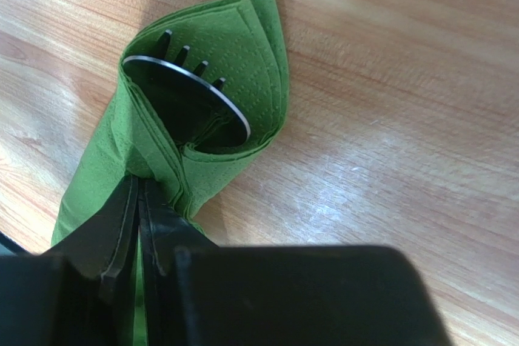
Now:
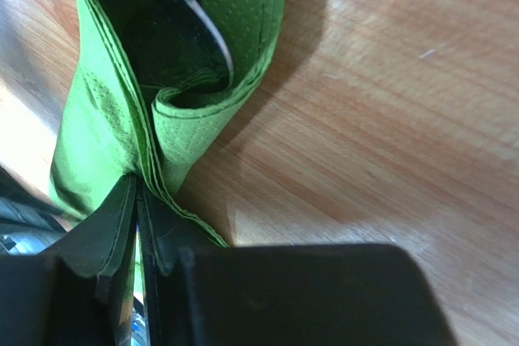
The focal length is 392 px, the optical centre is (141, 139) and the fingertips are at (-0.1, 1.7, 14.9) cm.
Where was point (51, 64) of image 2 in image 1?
[60, 124]
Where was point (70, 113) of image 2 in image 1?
[88, 161]
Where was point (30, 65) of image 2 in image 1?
[34, 125]
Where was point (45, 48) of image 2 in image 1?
[56, 111]
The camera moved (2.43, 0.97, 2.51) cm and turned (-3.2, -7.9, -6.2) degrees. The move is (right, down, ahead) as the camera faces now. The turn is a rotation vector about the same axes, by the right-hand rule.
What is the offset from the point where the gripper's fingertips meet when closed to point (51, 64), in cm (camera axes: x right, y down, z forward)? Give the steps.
Same point in image 1: (60, 124)
Lens distortion: small
Corrected for the turn = (60, 124) rotated by (3.2, 7.9, 6.2) degrees = (118, 97)
Parallax in x = 118 - 51 = 67 px
Pixels from centre = 118 - 141 = -23 px
Depth = (focal length * move right - pixels from centre * move ahead) / parallax = (392 * 2.43 - (-23) * 2.51) / 67 = (952.56 - (-57.73)) / 67 = 1010.29 / 67 = 15.1 cm
Right of the camera = (x - centre x) * depth / focal length = (51 - 141) * 15.1 / 392 = -3.5 cm
Down from the camera = (y - centre y) * depth / focal length = (64 - 139) * 15.1 / 392 = -2.9 cm
From the fingertips = (right, down, depth) - fingertips = (-3.5, -2.9, 15.1) - (-0.1, 1.7, 14.9) = (-3.4, -4.6, 0.2) cm
Between the fingers? no
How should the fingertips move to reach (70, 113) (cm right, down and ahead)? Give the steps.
Same point in image 1: (88, 161)
Lens distortion: small
Corrected for the turn = (88, 161) rotated by (3.2, 7.9, 6.2) degrees = (141, 136)
Parallax in x = 141 - 70 = 71 px
Pixels from centre = 141 - 141 = 0 px
Depth = (focal length * move right - pixels from centre * move ahead) / parallax = (392 * 2.43 - 0 * 2.51) / 71 = (952.56 - 0) / 71 = 952.56 / 71 = 13.4 cm
Right of the camera = (x - centre x) * depth / focal length = (70 - 141) * 13.4 / 392 = -2.4 cm
Down from the camera = (y - centre y) * depth / focal length = (113 - 139) * 13.4 / 392 = -0.9 cm
From the fingertips = (right, down, depth) - fingertips = (-2.4, -0.9, 13.4) - (-0.1, 1.7, 14.9) = (-2.3, -2.6, -1.5) cm
Between the fingers? no
